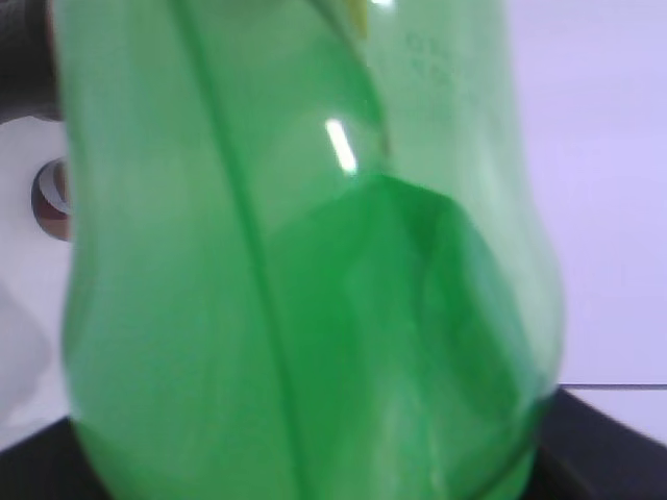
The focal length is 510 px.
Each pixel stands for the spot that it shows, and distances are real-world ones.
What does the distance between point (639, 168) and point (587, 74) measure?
79mm

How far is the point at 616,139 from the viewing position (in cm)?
37.8

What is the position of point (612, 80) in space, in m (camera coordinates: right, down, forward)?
(0.205, -0.111, 0.382)

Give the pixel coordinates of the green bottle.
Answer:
[302, 271]

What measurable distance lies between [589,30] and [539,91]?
6.2 cm

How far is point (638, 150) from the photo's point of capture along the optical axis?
37.4cm

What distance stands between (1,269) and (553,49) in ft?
1.297

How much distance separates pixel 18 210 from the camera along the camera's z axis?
289 mm

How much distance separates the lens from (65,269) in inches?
12.35

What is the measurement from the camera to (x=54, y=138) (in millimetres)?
315

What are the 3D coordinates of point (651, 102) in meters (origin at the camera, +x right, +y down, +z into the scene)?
(0.231, -0.094, 0.376)

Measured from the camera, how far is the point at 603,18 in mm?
386

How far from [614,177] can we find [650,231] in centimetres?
4.5

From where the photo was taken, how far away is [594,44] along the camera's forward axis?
38.6 cm

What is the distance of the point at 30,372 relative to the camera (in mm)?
291
